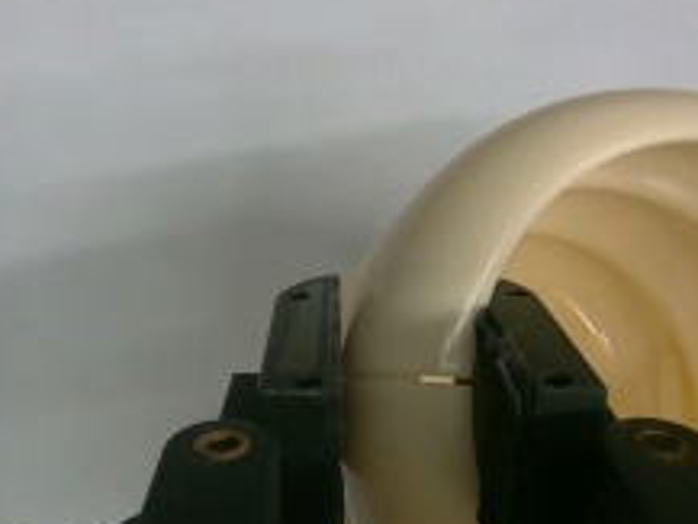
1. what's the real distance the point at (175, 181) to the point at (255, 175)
~2.6 cm
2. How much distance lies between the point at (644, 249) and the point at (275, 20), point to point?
~16.0 cm
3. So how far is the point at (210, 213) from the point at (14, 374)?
~7.6 cm
